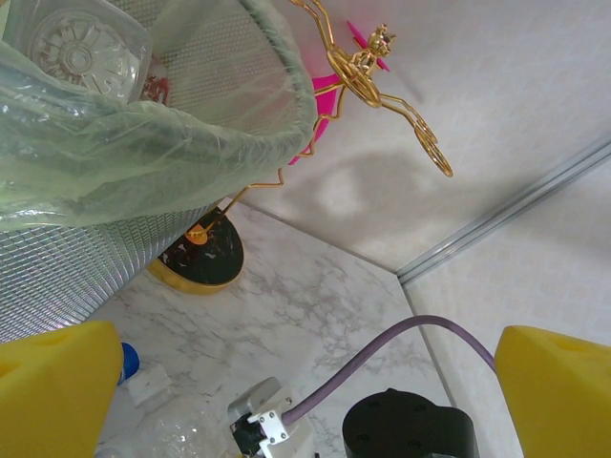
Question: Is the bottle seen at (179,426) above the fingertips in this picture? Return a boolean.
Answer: False

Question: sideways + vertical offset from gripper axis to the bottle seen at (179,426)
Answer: Left by 11.7 cm / down by 25.2 cm

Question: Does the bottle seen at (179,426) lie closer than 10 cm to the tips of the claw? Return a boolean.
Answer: False

